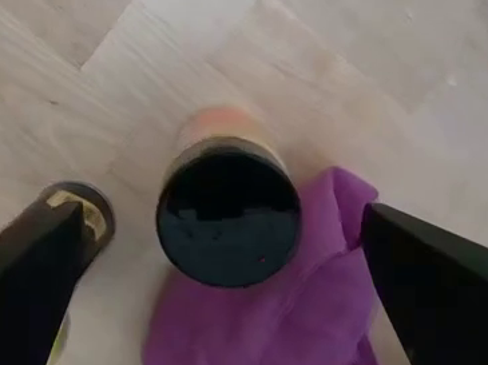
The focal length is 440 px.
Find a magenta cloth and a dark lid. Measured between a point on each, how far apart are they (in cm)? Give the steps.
Magenta cloth: at (276, 330), depth ≈ 20.1 cm
Dark lid: at (227, 217), depth ≈ 12.6 cm
Gap across the image ≈ 7.2 cm
Depth gap = 20.1 - 12.6 = 7.5 cm
Distance = √(gap across the image² + depth gap²) = √(7.2² + 7.5²) = 10.4 cm
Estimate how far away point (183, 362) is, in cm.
22.4
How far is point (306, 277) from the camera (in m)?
0.191
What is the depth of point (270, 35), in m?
0.226
